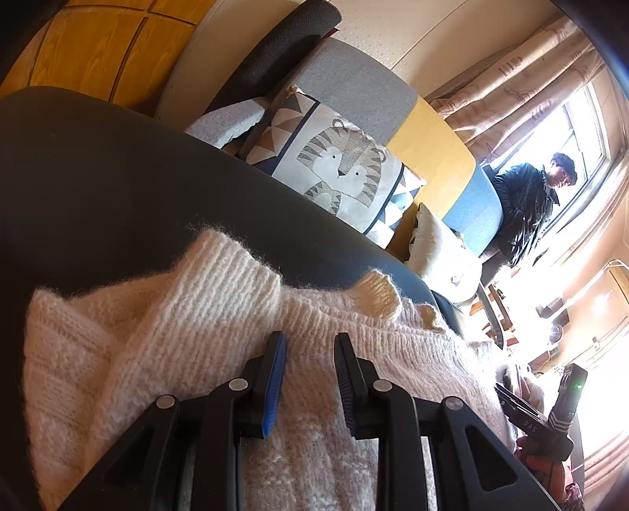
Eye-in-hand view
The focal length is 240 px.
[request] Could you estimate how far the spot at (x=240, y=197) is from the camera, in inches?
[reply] 8.2
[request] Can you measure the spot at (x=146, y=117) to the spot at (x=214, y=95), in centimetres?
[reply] 80.6
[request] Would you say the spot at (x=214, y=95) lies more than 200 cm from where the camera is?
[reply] no
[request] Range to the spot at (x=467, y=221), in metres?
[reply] 0.881
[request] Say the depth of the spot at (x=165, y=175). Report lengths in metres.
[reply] 0.168
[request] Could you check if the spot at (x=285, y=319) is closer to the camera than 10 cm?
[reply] no
